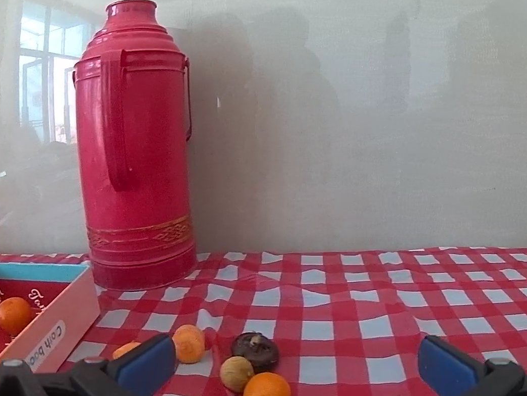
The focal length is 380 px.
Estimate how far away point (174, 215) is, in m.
0.443
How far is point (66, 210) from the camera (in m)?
0.555
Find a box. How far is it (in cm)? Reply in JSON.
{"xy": [54, 332], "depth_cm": 27.0}
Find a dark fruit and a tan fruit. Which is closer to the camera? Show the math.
Dark fruit: at (255, 351), depth ≈ 28.9 cm
Tan fruit: at (236, 372), depth ≈ 26.3 cm
Depths: 26.3 < 28.9
Closer to the camera: tan fruit
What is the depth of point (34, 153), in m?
0.523
